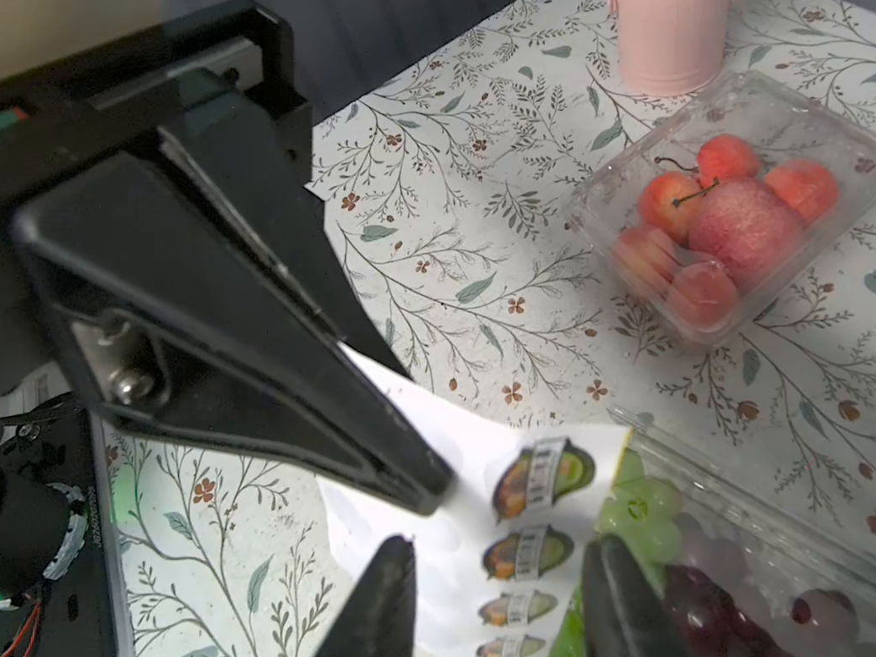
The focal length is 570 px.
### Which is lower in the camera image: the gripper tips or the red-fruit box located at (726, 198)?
the gripper tips

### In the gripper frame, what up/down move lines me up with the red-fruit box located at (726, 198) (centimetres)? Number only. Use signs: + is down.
4.3

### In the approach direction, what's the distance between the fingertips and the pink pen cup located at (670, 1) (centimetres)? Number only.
40.8

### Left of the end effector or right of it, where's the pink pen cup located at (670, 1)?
right

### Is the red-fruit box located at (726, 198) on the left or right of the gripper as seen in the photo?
right

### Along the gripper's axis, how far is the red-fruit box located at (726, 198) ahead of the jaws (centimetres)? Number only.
25.9

